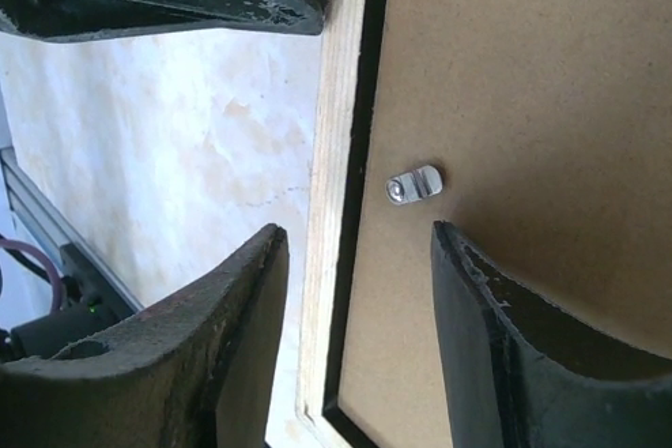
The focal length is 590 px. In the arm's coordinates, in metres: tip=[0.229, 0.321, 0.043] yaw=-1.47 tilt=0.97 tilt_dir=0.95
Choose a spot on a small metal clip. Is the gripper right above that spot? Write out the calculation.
Small metal clip: at (416, 184)
Going straight down, the gripper lands at: (405, 218)
Gap right in the image ≈ 0.006 m
Gap up in the image ≈ 0.012 m
Image right, in the arm's axes = (cos(yaw), sin(yaw)) = (cos(-1.47), sin(-1.47)) = (0.101, -0.995)
Image up, in the arm's axes = (-sin(yaw), cos(yaw)) = (0.995, 0.101)
Move = gap right · image right + gap up · image up = 0.006 · (0.101, -0.995) + 0.012 · (0.995, 0.101) = (0.013, -0.005) m
New position = tip + move = (0.229, 0.321) + (0.013, -0.005) = (0.242, 0.316) m
Distance to move = √(0.013² + (-0.005)²) = 0.014 m
Lined up (within 0.02 m)? 0.014 < 0.02, so yes
